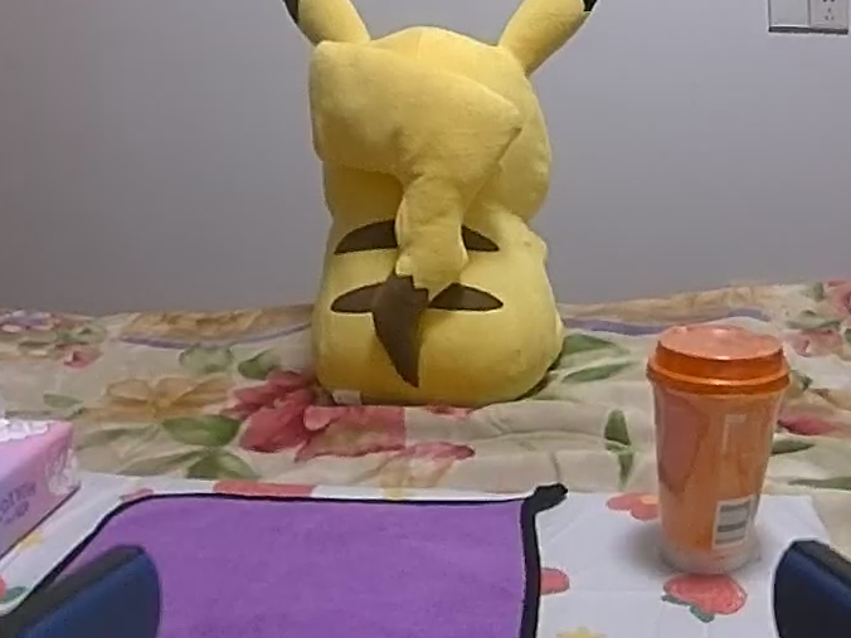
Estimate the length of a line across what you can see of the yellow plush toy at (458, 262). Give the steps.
Real size ≈ 35.7 cm
Opposite edges: (447, 30), (466, 405)
Size in pixels = √((466 - 447)² + (405 - 30)²) = 375 px
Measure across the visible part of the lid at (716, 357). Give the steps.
Real size ≈ 7.5 cm
Opposite edges: (652, 355), (786, 361)
Size in pixels = √((786 - 652)² + (361 - 355)²) = 134 px
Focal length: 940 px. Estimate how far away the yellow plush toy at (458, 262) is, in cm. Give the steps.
Distance from the camera = focal length · real size / size in pixels = 940 · 35.7 / 375 = 89.5 cm
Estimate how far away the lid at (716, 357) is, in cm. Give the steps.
Distance from the camera = focal length · real size / size in pixels = 940 · 7.5 / 134 = 52.6 cm
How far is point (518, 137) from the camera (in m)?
0.879
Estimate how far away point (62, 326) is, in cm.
112.6
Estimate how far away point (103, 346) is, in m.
1.075
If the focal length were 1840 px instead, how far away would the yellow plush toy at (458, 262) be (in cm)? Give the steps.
Distance from the camera = focal length · real size / size in pixels = 1840 · 35.7 / 375 = 175.2 cm
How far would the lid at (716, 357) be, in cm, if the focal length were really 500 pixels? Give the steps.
Distance from the camera = focal length · real size / size in pixels = 500 · 7.5 / 134 = 28.0 cm
